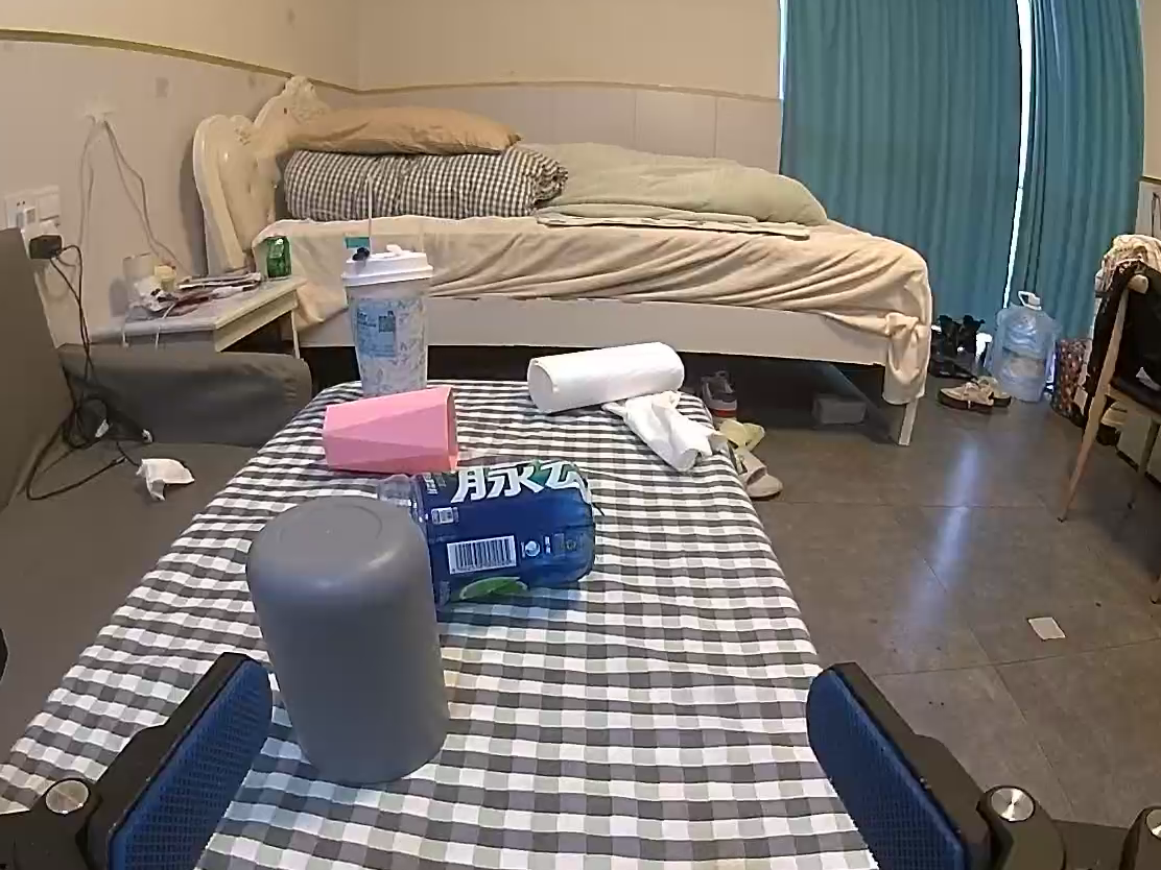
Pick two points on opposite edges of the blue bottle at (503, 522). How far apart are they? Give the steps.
Physical size ≈ 6.8 cm
Endpoints: (491, 464), (517, 591)
Size in pixels = √((517 − 491)² + (591 − 464)²) = 130 px
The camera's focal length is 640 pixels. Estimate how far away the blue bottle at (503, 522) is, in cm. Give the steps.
Distance from the camera = focal length × physical size / size in pixels = 640 × 6.8 / 130 = 33.5 cm
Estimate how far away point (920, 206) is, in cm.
286.8
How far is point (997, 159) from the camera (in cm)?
268.1
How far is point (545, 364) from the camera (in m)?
0.586
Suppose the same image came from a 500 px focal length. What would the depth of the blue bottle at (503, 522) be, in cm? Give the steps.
Distance from the camera = focal length × physical size / size in pixels = 500 × 6.8 / 130 = 26.2 cm
